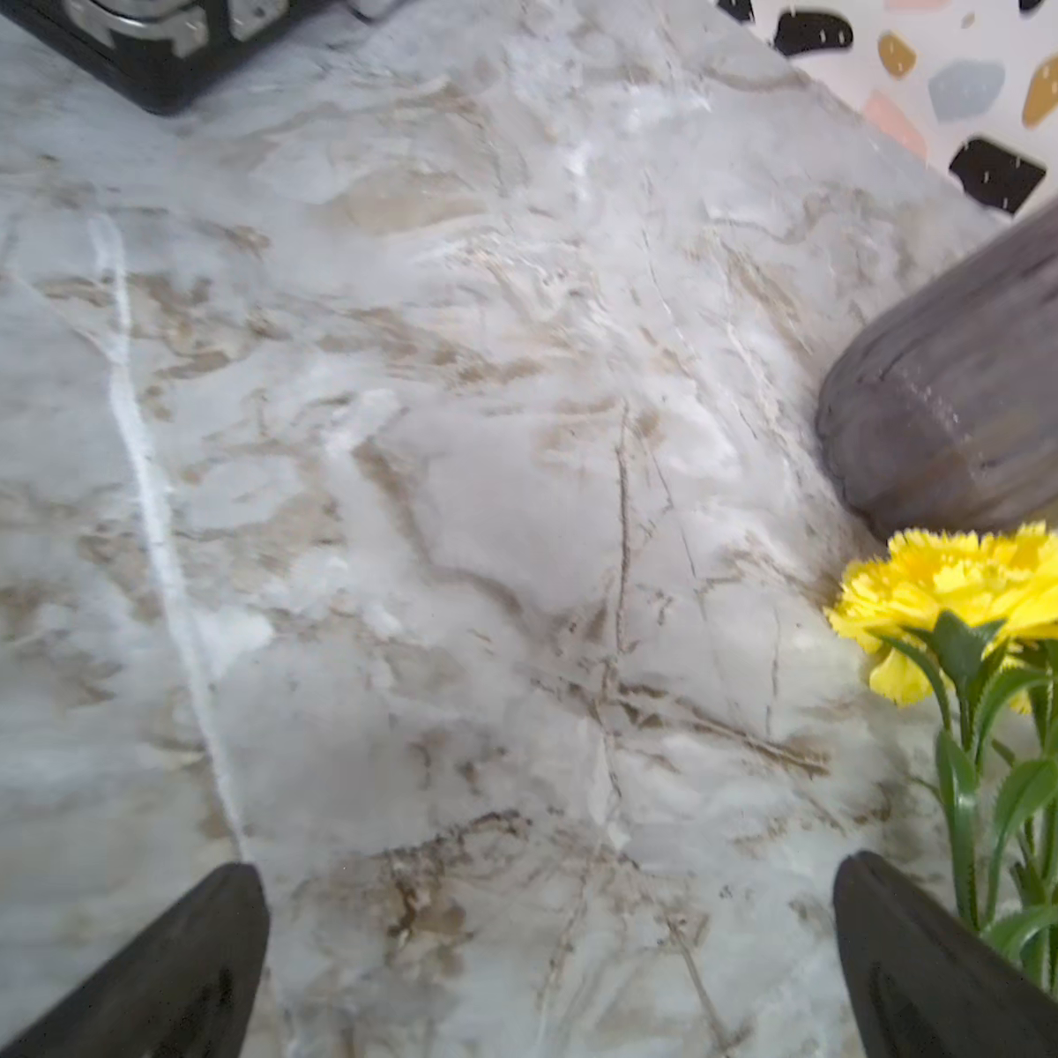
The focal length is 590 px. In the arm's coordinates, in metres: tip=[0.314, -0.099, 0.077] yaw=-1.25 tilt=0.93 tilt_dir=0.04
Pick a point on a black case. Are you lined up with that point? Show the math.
Black case: at (161, 78)
Spot straight below the gripper: (459, 863)
Gap right in the picture ≈ -0.111 m
Gap up in the picture ≈ 0.213 m
Picture right, in the arm's axes = (cos(yaw), sin(yaw)) = (cos(-1.25), sin(-1.25)) = (0.315, -0.949)
Picture up, in the arm's axes = (-sin(yaw), cos(yaw)) = (0.949, 0.315)
Move = gap right · picture right + gap up · picture up = -0.111 · (0.315, -0.949) + 0.213 · (0.949, 0.315) = (0.167, 0.172) m
New position = tip + move = (0.314, -0.099) + (0.167, 0.172) = (0.481, 0.073) m
Distance to move = √(0.167² + 0.172²) = 0.240 m
Lined up (within 0.02 m)? 0.240 ≥ 0.02, so no
